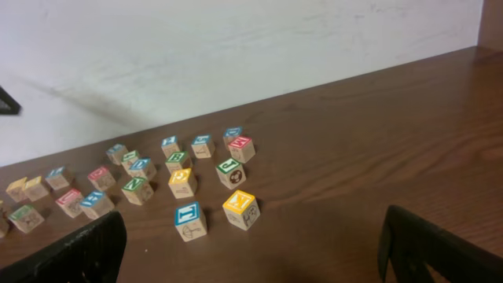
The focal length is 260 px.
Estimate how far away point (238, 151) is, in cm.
40.8
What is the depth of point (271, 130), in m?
0.486
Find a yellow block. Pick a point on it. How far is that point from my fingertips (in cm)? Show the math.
Where the fingertips would meet: pixel (248, 234), depth ≈ 9.5 cm
Yellow block: pixel (238, 203), depth ≈ 29.9 cm
Ahead = object depth - fingertip depth = 29.9 - 9.5 = 20.4 cm
Right of the fingertips ≈ -1.2 cm
Down from the fingertips ≈ 3.9 cm
Total distance = √(ahead² + right² + down²) = √(20.4² + (-1.2)² + 3.9²) = 20.8 cm
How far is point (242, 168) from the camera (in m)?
0.371
